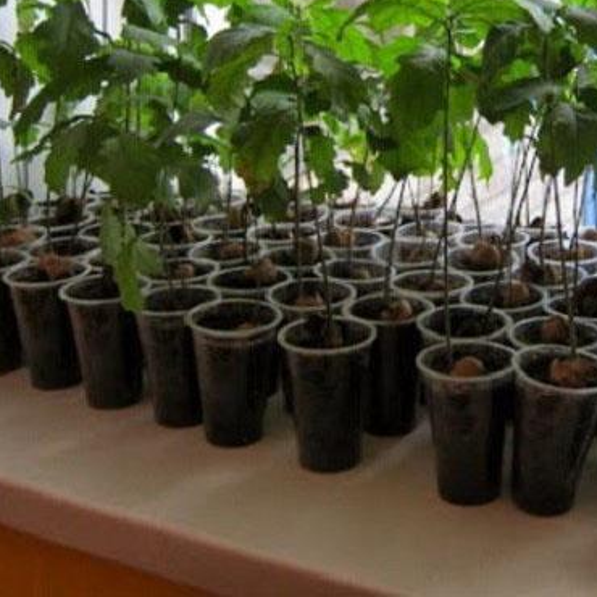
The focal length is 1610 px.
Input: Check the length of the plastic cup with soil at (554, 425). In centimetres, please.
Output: 12.8 cm
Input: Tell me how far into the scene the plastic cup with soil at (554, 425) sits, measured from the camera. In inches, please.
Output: 47.7 in
